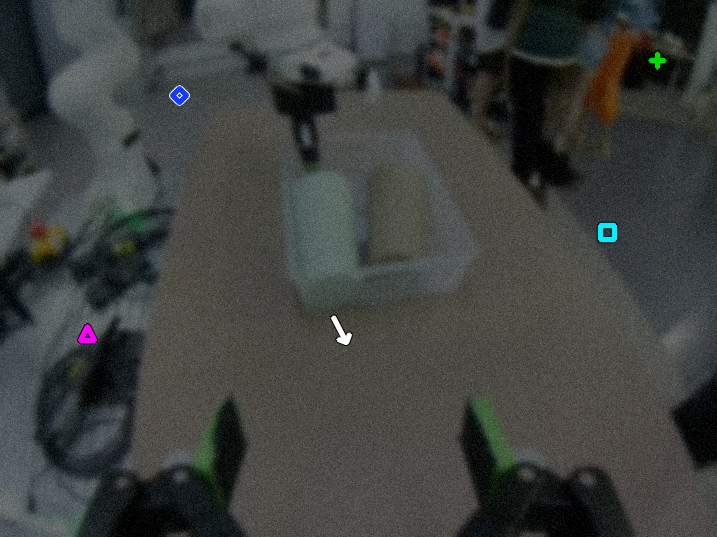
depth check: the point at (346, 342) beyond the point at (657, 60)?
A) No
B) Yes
A) No
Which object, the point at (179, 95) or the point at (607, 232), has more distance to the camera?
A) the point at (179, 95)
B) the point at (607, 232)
A) the point at (179, 95)
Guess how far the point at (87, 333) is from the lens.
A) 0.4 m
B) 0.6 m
B) 0.6 m
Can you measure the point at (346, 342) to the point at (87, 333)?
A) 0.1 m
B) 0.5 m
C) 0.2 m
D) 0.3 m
B) 0.5 m
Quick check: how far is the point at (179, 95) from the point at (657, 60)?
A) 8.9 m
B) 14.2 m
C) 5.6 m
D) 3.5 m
C) 5.6 m
